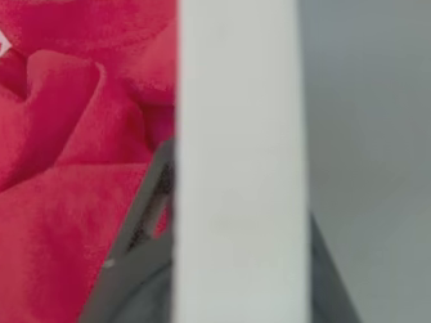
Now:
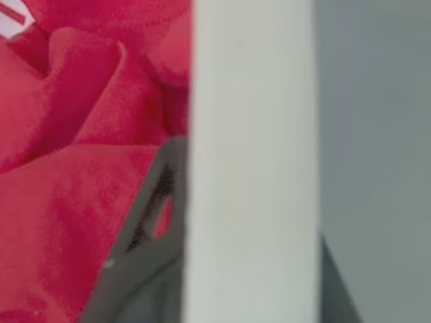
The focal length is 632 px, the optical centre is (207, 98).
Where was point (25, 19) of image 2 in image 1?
[1, 45]
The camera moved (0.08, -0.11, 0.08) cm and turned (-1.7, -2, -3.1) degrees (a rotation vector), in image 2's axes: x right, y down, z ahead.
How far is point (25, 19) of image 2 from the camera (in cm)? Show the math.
Same point in image 1: (1, 45)
Lens distortion: small
With the camera's turn undone = (1, 45) rotated by (1.7, 2, 3.1) degrees = (28, 16)
Shift in x = 28 - 25 = 3 px, too small to triangulate
Estimated depth ~ 21.0 cm
